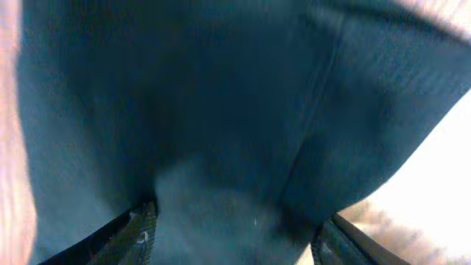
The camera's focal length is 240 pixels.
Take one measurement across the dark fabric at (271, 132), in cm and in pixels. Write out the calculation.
Real size ≈ 16.4 cm
Edges: (24, 132), (429, 132)
Size in the image = 429 - 24 = 405 px
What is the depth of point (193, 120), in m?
0.088
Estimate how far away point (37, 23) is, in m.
0.087
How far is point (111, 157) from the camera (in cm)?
10.7
